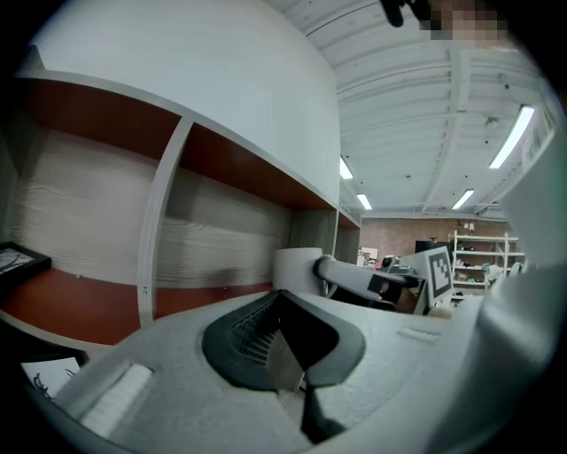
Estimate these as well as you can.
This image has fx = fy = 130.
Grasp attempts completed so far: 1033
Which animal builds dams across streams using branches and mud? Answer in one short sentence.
Beavers build dams across streams with branches and mud.
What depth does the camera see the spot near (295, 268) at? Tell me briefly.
Close to 16.7 centimeters.
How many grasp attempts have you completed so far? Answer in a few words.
1033 grasp attempts
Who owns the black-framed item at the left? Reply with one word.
Unknown
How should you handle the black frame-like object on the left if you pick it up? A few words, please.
Grip its edge gently.
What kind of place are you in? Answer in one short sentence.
I'm in a large indoor room, like a workshop or lab, with shelving and a white ceiling.
